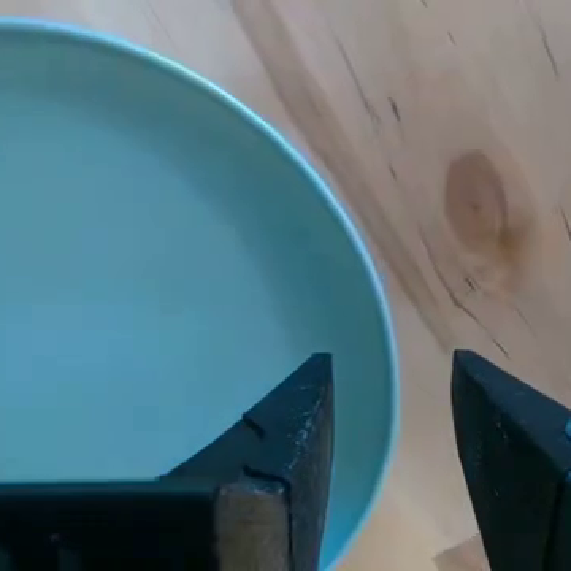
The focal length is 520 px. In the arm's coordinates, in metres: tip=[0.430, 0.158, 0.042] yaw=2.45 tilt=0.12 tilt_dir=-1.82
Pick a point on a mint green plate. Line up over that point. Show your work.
Mint green plate: at (102, 264)
Where the gripper would land: (391, 324)
Offset right in the image ≈ -0.084 m
Offset up in the image ≈ 0.014 m
Image right, in the arm's axes = (cos(yaw), sin(yaw)) = (cos(2.45), sin(2.45)) = (-0.770, 0.638)
Image up, in the arm's axes = (-sin(yaw), cos(yaw)) = (-0.638, -0.770)
Move = offset right · image right + offset up · image up = -0.084 · (-0.770, 0.638) + 0.014 · (-0.638, -0.770) = (0.056, -0.064) m
New position = tip + move = (0.430, 0.158) + (0.056, -0.064) = (0.486, 0.094) m
Distance to move = √(0.056² + (-0.064)²) = 0.085 m
Lined up already (within 0.02 m)? 0.085 ≥ 0.02, so no
